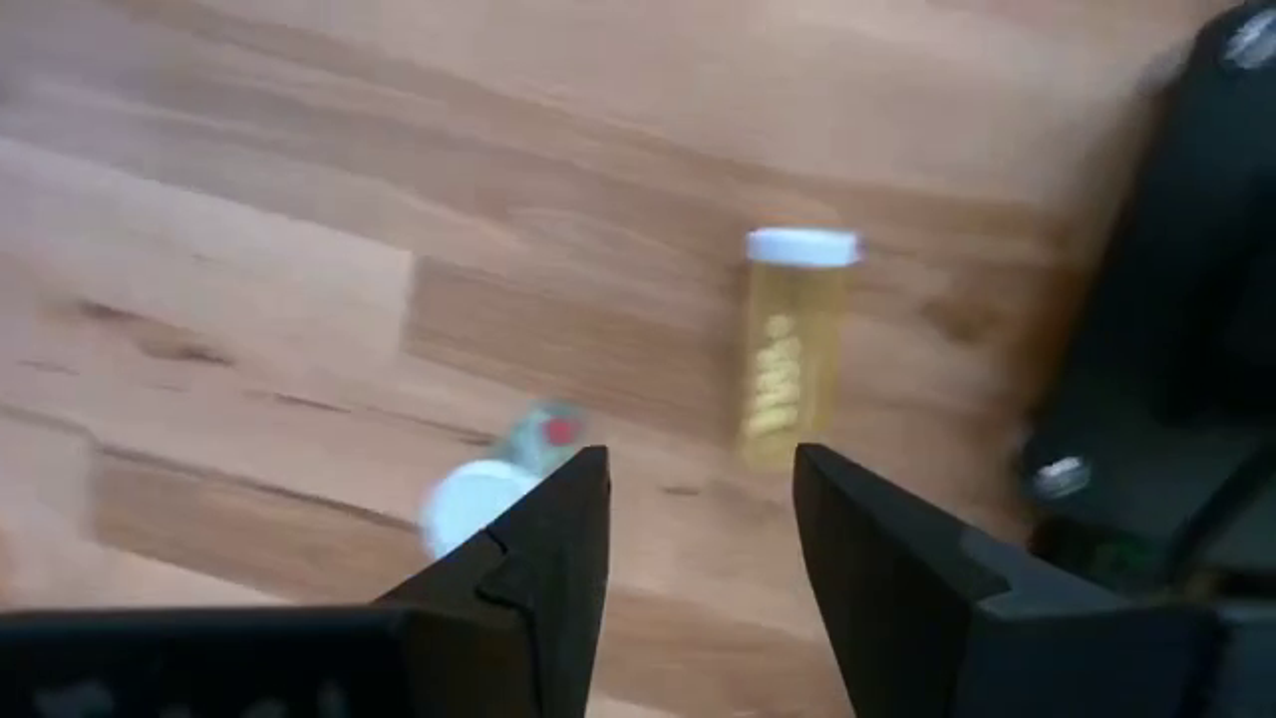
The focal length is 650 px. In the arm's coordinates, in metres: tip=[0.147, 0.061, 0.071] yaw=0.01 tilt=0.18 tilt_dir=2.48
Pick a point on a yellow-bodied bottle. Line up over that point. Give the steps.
Yellow-bodied bottle: pixel (790, 350)
Where the gripper would land: (726, 347)
Offset right in the image ≈ 0.019 m
Offset up in the image ≈ 0.001 m
Image right, in the arm's axes = (cos(yaw), sin(yaw)) = (cos(0.01), sin(0.01)) = (1.000, 0.010)
Image up, in the arm's axes = (-sin(yaw), cos(yaw)) = (-0.010, 1.000)
Move = offset right × image right + offset up × image up = 0.019 × (1.000, 0.010) + 0.001 × (-0.010, 1.000) = (0.019, 0.001) m
New position = tip + move = (0.147, 0.061) + (0.019, 0.001) = (0.166, 0.062) m
Distance to move = √(0.019² + 0.001²) = 0.019 m
Lined up before the move (within 0.02 m)? 0.019 < 0.02, so yes
